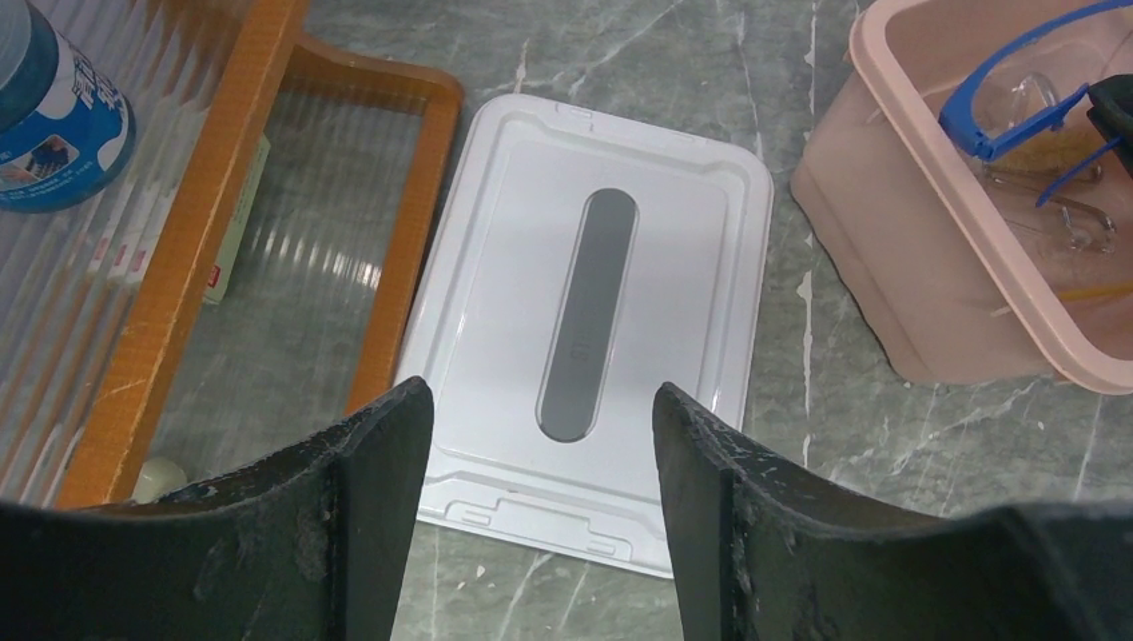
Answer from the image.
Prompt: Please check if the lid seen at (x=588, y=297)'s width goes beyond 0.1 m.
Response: Yes.

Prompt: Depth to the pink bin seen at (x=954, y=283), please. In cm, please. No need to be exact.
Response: 29 cm.

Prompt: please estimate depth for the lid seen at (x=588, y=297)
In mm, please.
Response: 368 mm.

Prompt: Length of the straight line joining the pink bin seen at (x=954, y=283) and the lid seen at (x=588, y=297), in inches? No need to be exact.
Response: 8 in.

